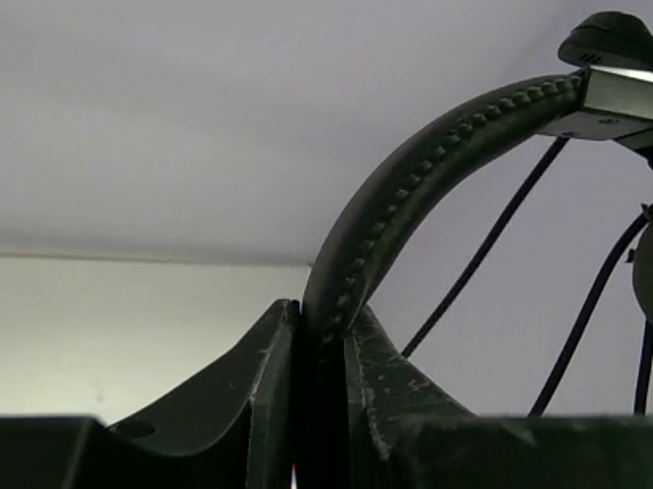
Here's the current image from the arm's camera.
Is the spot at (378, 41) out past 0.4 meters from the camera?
yes
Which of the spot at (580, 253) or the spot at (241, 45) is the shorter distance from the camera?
spot at (241, 45)
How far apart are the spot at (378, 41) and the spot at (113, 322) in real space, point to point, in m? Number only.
0.459
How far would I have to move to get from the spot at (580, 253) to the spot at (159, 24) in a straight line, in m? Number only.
0.578
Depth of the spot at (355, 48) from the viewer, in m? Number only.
0.726
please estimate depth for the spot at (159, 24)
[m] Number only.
0.592
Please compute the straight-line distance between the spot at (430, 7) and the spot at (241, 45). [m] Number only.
0.234
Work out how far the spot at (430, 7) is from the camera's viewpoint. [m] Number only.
0.725
